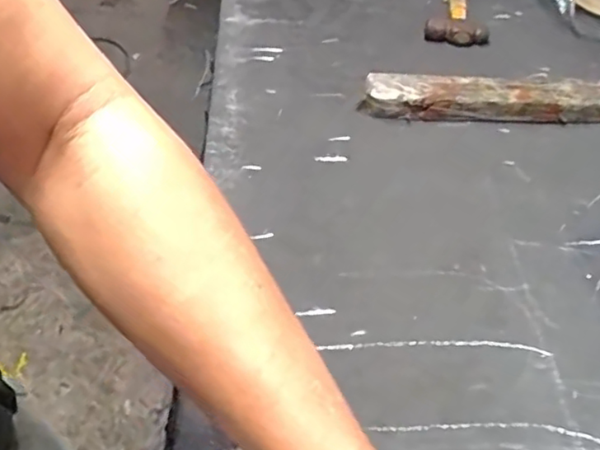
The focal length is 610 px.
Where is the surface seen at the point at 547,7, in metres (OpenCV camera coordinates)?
(0.316, -0.277, 0.759)

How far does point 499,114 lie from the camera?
617mm

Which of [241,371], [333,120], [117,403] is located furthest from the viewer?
[117,403]

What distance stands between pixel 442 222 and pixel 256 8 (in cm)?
39.5

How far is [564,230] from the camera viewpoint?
526mm

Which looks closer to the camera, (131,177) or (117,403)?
(131,177)

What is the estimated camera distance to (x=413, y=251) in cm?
50.9

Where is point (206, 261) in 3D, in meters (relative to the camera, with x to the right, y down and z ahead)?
(-0.039, 0.016, 0.260)

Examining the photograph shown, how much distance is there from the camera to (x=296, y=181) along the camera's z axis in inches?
22.09

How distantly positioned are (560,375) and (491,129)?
11.00 inches

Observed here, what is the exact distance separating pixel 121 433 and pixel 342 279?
976 mm

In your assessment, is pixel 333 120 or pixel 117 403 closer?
pixel 333 120

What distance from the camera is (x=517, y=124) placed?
61.8 centimetres

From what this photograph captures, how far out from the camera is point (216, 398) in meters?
0.257

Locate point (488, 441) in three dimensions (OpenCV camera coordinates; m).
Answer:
(0.123, 0.142, 0.393)

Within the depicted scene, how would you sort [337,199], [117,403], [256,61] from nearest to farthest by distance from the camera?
[337,199] < [256,61] < [117,403]

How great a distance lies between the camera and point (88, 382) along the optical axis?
1.352 meters

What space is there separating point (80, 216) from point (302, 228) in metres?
0.263

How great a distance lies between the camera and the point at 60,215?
0.925ft

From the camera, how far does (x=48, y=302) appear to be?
149.5cm

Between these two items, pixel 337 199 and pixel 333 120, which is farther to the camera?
pixel 333 120

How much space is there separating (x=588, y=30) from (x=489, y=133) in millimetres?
237

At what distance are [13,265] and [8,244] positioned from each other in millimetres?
81
